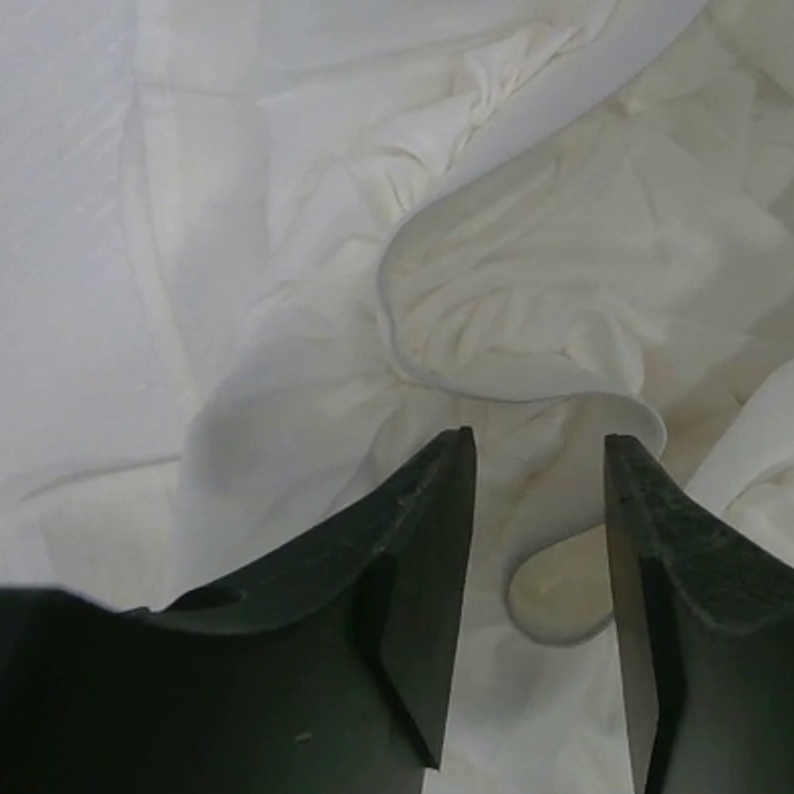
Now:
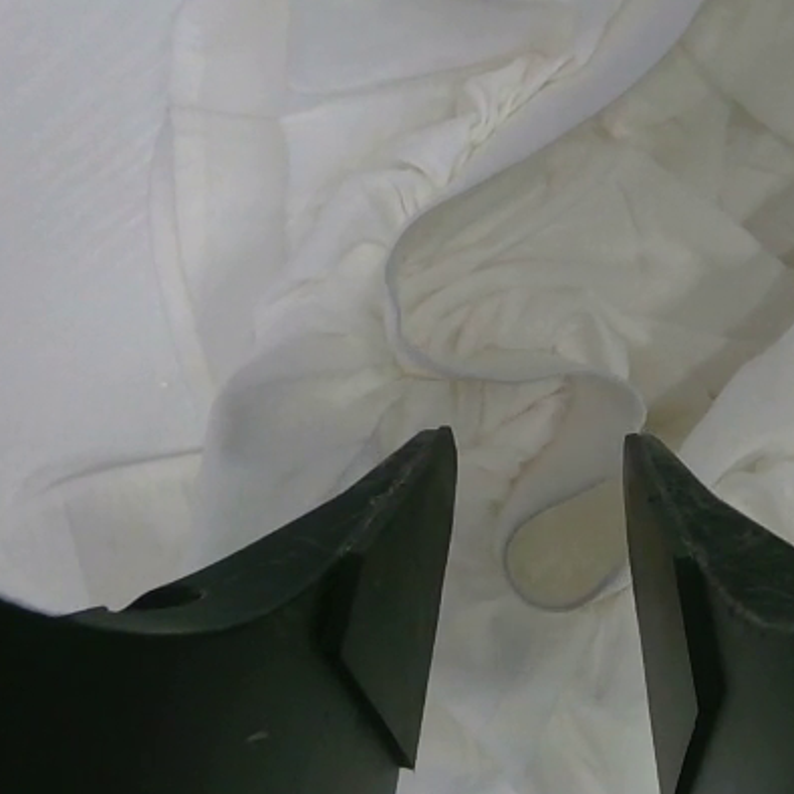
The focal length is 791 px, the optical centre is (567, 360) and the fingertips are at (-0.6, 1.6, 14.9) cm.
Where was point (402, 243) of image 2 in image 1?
[398, 240]
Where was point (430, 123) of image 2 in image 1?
[424, 103]
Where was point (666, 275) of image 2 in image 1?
[685, 266]
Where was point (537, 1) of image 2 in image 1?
out of view
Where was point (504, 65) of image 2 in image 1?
[507, 36]
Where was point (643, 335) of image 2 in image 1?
[660, 333]
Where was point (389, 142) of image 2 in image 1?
[379, 124]
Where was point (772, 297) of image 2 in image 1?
out of view
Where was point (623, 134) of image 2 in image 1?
[640, 110]
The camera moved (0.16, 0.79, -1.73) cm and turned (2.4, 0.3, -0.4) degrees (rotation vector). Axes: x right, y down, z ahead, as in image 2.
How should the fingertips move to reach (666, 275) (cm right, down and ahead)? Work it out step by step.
Same point in image 1: (685, 266)
Lens distortion: small
Without the rotation = (685, 266) rotated by (-2.4, -0.3, 0.4) degrees = (681, 300)
Disparity in y = 300 - 275 = 25 px
Pixels from centre = 300 - 360 = -60 px
Depth = (focal length * move down - pixels from centre * move ahead) / disparity = (791 * 0.79 - (-60) * (-1.73)) / 25 = (624.89 - 103.8) / 25 = 521.09 / 25 = 20.8 cm
Right of the camera = (x - centre x) * depth / focal length = (666 - 567) * 20.8 / 791 = 2.6 cm
Down from the camera = (y - centre y) * depth / focal length = (275 - 360) * 20.8 / 791 = -2.2 cm
Offset = (right, down, depth) - fingertips = (2.6, -2.2, 20.8) - (-0.6, 1.6, 14.9) = (3.2, -3.8, 5.9) cm
Would closing now pinch that exact spot? no
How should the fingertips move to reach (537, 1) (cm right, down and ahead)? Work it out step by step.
Same point in image 1: out of view, so can't triangulate
Depth ≈ 16.9 cm
Right of the camera = (x - centre x) * depth / focal length = (537 - 567) * 16.9 / 791 = -0.6 cm
Down from the camera = (y - centre y) * depth / focal length = (1 - 360) * 16.9 / 791 = -7.7 cm
Offset = (right, down, depth) - fingertips = (-0.6, -7.7, 16.9) - (-0.6, 1.6, 14.9) = (0.0, -9.3, 2.0) cm
Would closing now pinch that exact spot? no
